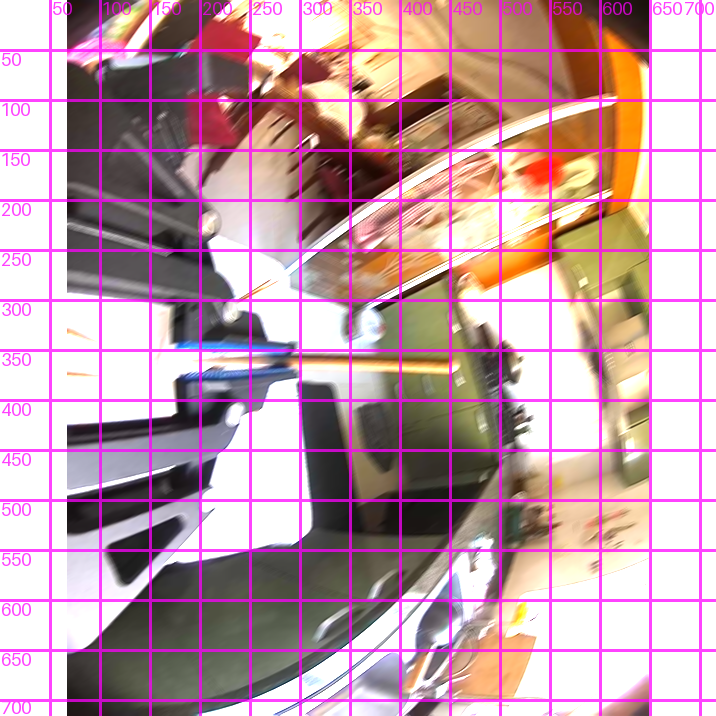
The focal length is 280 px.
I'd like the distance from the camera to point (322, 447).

4.8 ft

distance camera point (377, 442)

6.0 ft

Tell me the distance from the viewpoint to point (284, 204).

6.4 ft

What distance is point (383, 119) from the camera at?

10.1 ft

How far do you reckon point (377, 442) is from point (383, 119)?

14.5 ft

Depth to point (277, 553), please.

2.7 ft

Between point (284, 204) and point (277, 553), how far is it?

7.5 ft

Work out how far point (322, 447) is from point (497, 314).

5.5 ft

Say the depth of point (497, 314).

6.6 ft

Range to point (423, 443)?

5.8 ft

